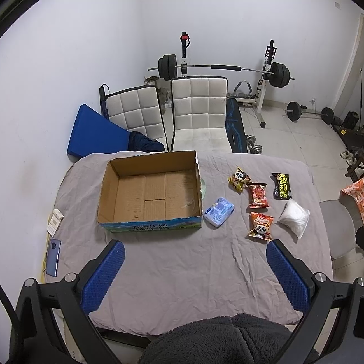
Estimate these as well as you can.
Find the true width of the plump pale-blue tissue pack at column 219, row 211. No need to be exact. Answer in a sentence.
Answer:
Side to side, the width of the plump pale-blue tissue pack at column 219, row 211 is about 7 centimeters.
Of the red snack pouch at column 259, row 195 and the puffy white bag at column 295, row 217, which lies nearer to the camera? Answer in a sentence.
Answer:
Depth-wise, of the red snack pouch at column 259, row 195 and the puffy white bag at column 295, row 217, the nearer is the puffy white bag.
Depth comparison between the orange panda pouch at column 260, row 226 and the flat black wipes sachet at column 282, row 186: which is farther? Answer in a sentence.
Answer:
Comparing how far the orange panda pouch at column 260, row 226 and the flat black wipes sachet at column 282, row 186 are from the camera, the farther is the flat black wipes sachet.
From the image, estimate how long the plump pale-blue tissue pack at column 219, row 211 really is. No need to be exact. Answer in a sentence.
Answer:
The length of the plump pale-blue tissue pack at column 219, row 211 is about 10 centimeters.
